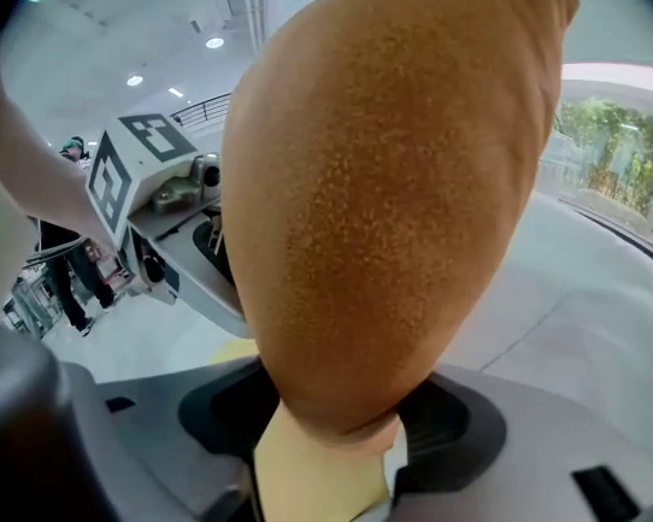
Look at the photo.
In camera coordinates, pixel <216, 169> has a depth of 12.7 cm.
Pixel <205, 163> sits 11.8 cm from the camera.
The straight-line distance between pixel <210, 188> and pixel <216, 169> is 1.6 cm.
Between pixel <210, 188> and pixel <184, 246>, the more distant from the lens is pixel <210, 188>.
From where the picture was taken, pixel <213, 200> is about 13.8 cm away.
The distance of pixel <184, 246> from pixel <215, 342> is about 39.8 cm.
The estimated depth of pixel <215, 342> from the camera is 38.6 cm.
